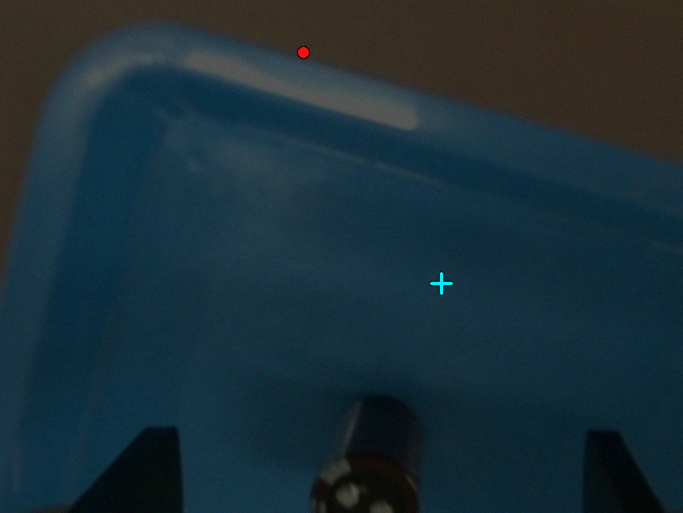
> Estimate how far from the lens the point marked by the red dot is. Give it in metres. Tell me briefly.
It's roughly 0.222 m from the lens.
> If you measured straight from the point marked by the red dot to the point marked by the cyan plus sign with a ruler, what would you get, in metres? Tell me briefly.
Approximately 0.088 m.
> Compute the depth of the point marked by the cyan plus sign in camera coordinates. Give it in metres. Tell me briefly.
Its depth is about 0.224 m.
